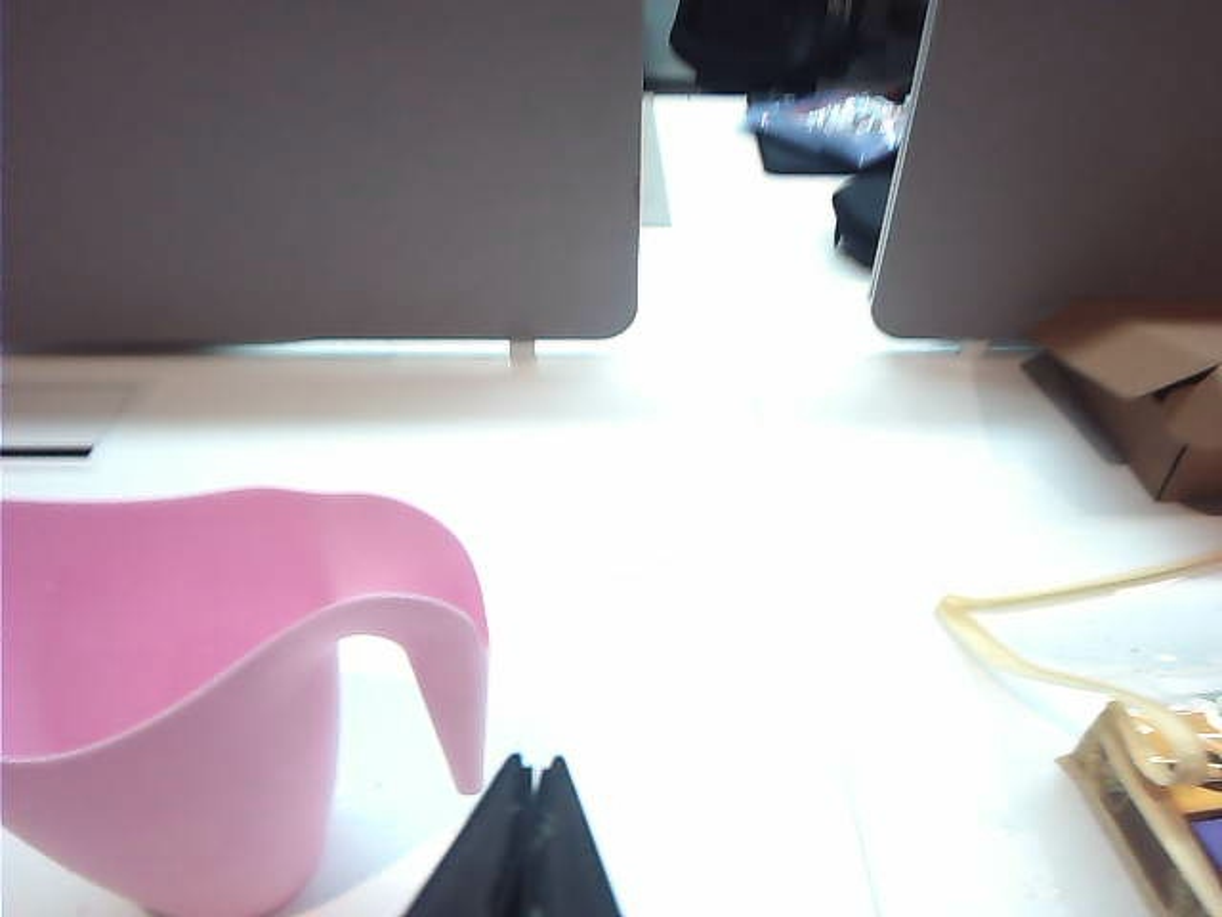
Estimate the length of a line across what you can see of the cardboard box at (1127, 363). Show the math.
True span ≈ 12.7 cm
Opposite edges: (1127, 304), (1127, 461)
Span in pixels = 461 - 304 = 157 px
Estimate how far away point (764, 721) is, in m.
0.496
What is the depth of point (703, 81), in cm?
279.0
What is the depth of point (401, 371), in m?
0.768
